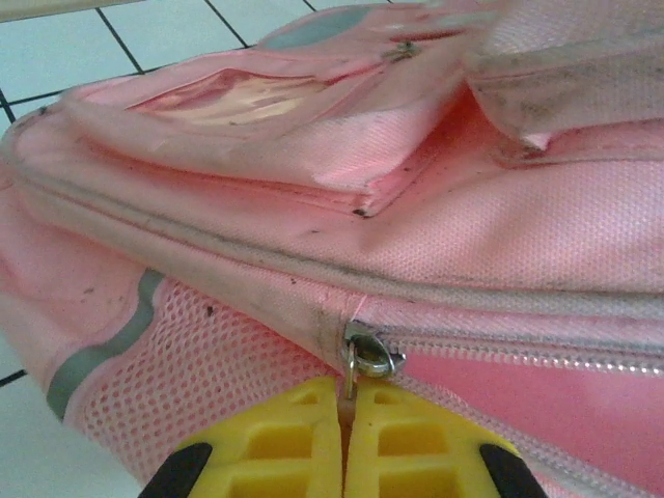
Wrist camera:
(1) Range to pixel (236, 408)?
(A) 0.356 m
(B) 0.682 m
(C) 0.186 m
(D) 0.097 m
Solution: D
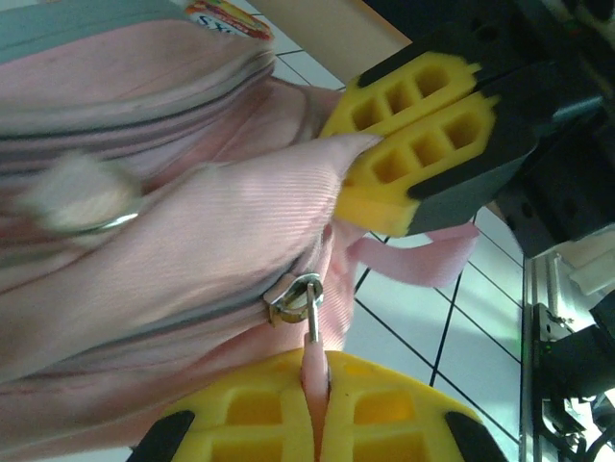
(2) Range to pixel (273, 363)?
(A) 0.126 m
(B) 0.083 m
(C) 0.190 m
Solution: B
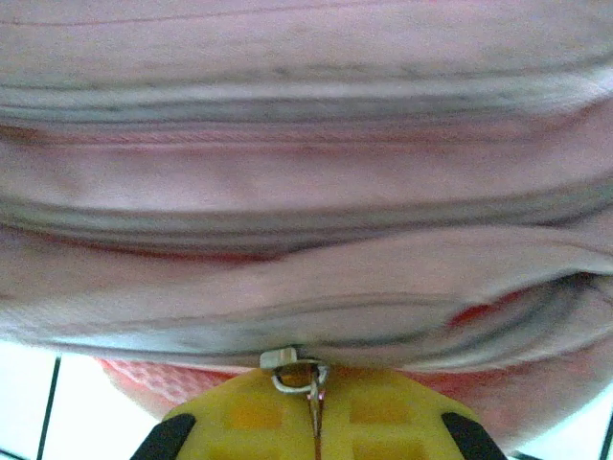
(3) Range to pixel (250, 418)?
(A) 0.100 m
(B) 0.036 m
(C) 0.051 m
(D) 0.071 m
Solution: D
